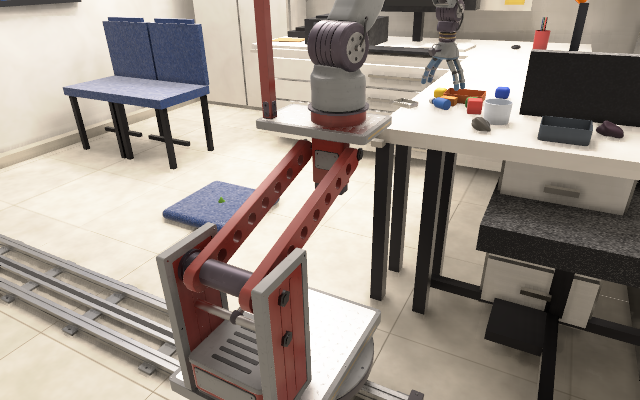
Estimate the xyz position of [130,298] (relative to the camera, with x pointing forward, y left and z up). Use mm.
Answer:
(1848, 793, -412)

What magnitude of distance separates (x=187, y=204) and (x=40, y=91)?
1.93 metres

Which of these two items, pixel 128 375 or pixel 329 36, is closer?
pixel 329 36

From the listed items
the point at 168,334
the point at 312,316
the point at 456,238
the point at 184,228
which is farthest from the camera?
the point at 184,228

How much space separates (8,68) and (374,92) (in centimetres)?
266.8

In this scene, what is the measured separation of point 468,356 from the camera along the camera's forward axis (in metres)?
1.55

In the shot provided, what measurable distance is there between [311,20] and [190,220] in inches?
70.45

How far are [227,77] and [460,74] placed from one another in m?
3.26

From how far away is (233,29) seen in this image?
4158 millimetres

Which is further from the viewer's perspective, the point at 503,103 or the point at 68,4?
the point at 68,4

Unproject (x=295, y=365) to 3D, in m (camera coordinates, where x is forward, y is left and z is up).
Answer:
(1.022, 0.057, -0.383)

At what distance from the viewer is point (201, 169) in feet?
10.24

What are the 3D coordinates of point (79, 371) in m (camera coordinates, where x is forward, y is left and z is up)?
(1.529, 0.833, -0.594)

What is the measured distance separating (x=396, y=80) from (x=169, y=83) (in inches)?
67.13

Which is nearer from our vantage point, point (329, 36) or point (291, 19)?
point (329, 36)

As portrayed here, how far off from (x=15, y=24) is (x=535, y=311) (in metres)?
3.80

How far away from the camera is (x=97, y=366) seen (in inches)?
60.90

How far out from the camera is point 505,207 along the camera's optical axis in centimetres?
141.4

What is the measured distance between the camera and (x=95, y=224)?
2448mm

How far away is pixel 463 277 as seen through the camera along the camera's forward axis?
1955 millimetres

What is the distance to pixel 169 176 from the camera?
3.02 m

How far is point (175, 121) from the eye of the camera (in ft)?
13.72

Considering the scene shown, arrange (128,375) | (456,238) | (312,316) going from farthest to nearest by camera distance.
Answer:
(456,238) > (128,375) > (312,316)
